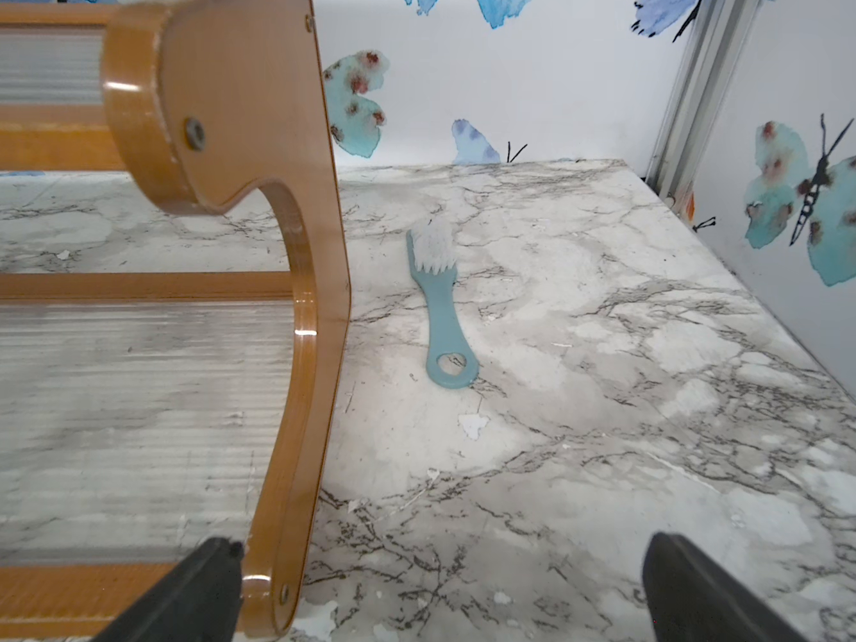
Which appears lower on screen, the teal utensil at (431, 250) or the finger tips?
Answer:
the finger tips
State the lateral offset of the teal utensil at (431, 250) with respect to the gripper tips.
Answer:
3 millimetres to the left
